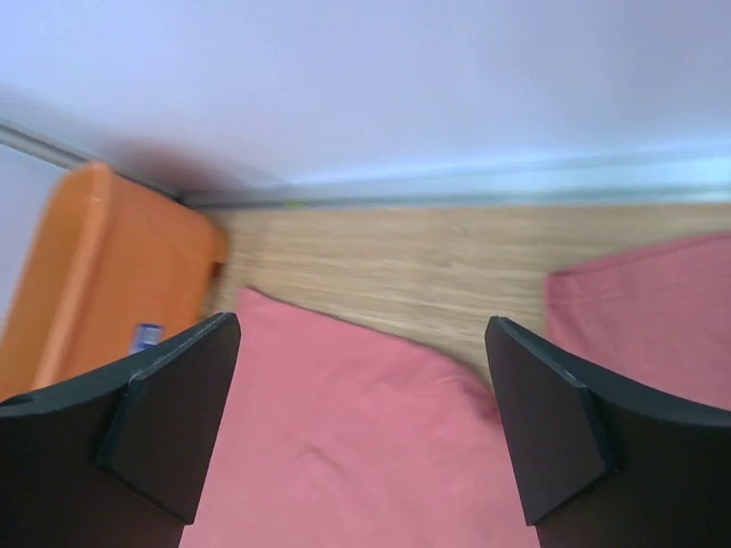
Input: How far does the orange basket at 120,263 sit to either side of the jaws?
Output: 26.0 cm to the left
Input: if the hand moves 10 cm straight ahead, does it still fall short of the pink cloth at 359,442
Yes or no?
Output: no
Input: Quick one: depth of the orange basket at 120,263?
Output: roughly 47.2 cm
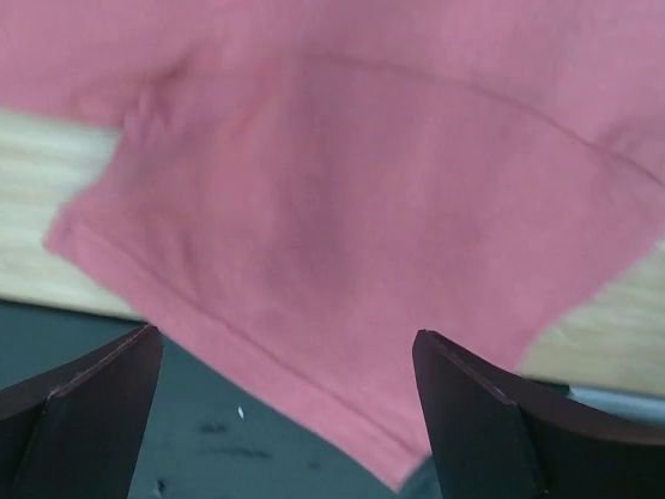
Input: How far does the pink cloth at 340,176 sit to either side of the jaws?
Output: 2.2 cm to the right
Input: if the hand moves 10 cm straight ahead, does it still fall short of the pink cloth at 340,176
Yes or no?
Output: no
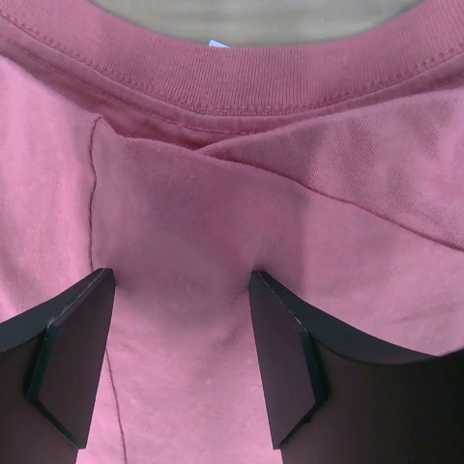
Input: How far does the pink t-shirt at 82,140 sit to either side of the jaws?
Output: 3.5 cm to the left
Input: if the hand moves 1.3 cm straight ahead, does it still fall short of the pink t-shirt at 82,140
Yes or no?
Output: yes
